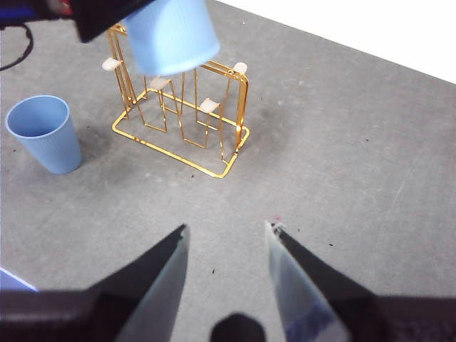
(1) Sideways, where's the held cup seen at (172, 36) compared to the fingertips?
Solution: 51 mm left
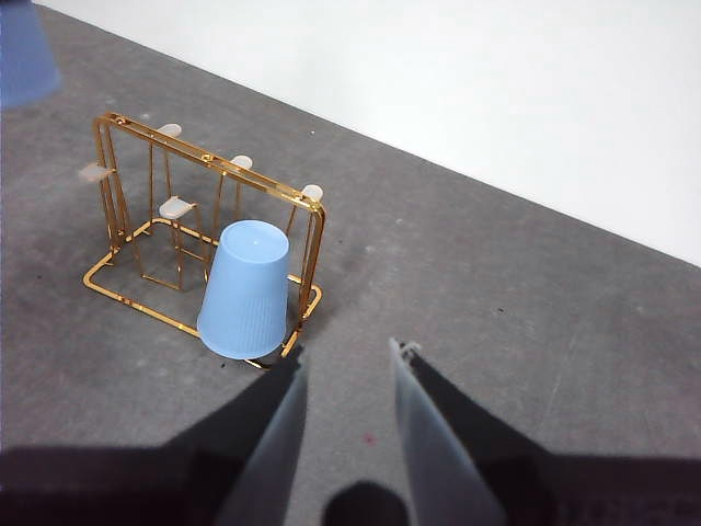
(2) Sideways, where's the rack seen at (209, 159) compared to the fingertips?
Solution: 128 mm left
